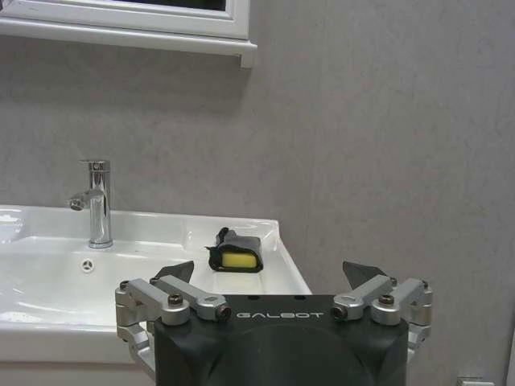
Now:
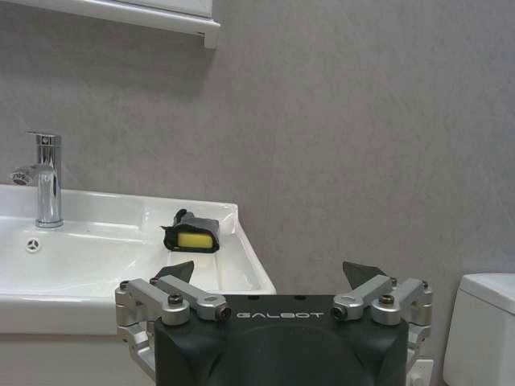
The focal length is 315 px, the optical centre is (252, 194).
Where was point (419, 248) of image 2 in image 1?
[472, 261]
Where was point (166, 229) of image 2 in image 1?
[211, 249]
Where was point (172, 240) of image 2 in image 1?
[217, 260]
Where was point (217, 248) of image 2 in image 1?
[261, 267]
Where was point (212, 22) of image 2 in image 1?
[249, 44]
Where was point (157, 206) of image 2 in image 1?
[200, 224]
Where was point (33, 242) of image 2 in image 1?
[87, 263]
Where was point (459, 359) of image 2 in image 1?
out of view
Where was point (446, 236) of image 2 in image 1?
[502, 248]
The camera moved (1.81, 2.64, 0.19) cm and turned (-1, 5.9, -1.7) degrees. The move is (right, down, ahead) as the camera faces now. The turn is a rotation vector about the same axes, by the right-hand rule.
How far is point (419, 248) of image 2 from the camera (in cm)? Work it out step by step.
Match in image 1: (472, 261)
Lens distortion: small
Without the rotation = (472, 261) rotated by (1, -5.9, 1.7) degrees = (424, 257)
Disparity in y = 257 - 248 = 9 px, too small to triangulate
Depth by eye ~ 88.2 cm
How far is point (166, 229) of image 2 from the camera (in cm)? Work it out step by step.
Match in image 1: (211, 249)
Lens distortion: small
Without the rotation = (211, 249) rotated by (1, -5.9, 1.7) degrees = (176, 243)
Disparity in y = 243 - 229 = 14 px
Pixels from centre = 243 - 194 = 49 px
Depth = (focal length * move down - pixels from centre * move ahead) / disparity = (315 * 2.64 - 49 * 0.19) / 14 = (831.6 - 9.31) / 14 = 822.29 / 14 = 58.7 cm
